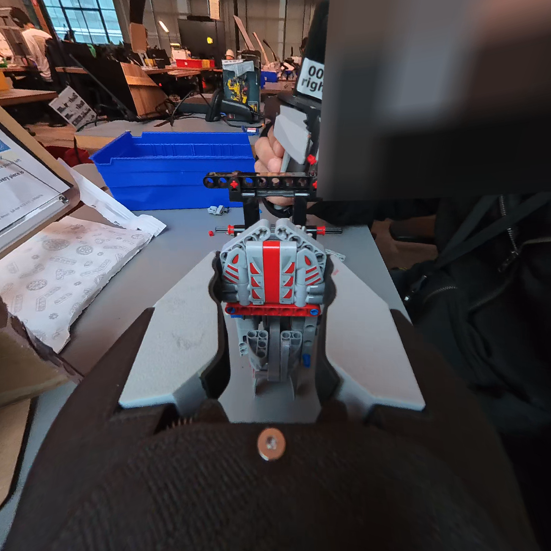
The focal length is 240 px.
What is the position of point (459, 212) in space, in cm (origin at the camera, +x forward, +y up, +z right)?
(31.7, 8.2, 24.3)

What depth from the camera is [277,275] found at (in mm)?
119

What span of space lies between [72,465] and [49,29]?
6623mm

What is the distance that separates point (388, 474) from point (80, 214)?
59.9 cm

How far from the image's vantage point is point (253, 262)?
4.54 inches

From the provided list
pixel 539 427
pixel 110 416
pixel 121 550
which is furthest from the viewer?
pixel 539 427

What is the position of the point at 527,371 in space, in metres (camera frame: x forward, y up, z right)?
(0.240, -0.096, 0.253)

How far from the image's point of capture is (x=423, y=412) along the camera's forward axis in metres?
0.059

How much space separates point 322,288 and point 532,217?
282mm

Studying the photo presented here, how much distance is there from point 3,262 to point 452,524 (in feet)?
1.495

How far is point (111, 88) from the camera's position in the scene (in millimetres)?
729

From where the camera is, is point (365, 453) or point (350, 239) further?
point (350, 239)

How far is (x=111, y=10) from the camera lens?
16.040ft

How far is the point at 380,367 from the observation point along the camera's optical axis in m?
0.070

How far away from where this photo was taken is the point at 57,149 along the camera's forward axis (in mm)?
2127

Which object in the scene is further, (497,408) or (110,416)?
(497,408)

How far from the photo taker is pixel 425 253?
5.051 ft

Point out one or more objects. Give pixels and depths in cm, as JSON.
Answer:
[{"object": "grey-and-red lego model", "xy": [272, 276], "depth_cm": 11.9}, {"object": "blue bin", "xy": [174, 168], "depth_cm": 43.0}, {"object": "grey counter", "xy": [174, 239], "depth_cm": 41.2}]
